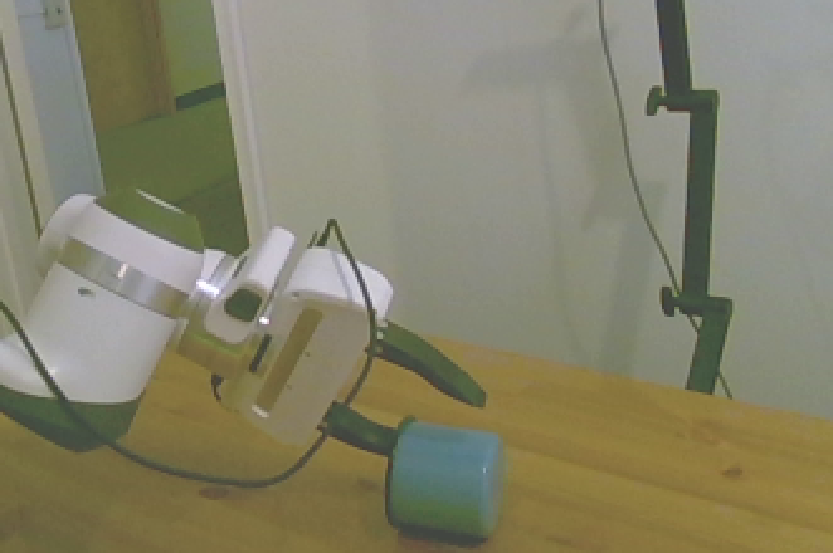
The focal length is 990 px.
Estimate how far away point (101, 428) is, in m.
0.646
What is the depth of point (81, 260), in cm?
65.4
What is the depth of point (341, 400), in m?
0.804
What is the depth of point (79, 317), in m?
0.643
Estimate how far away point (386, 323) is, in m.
0.736
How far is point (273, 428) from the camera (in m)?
0.815
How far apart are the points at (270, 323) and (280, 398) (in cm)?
9.5
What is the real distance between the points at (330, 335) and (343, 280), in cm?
4.9
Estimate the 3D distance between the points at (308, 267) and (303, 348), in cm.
7.3
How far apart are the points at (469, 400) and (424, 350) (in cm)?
4.9
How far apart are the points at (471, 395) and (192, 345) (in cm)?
21.1
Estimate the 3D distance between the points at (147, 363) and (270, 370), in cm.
14.2
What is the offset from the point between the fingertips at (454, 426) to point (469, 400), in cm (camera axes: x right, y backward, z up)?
0.5, 3.8, 2.9
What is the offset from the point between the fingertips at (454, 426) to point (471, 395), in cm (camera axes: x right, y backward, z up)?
0.7, 3.7, 3.2
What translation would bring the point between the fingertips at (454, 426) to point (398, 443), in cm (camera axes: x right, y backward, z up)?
-4.1, -2.1, -2.0
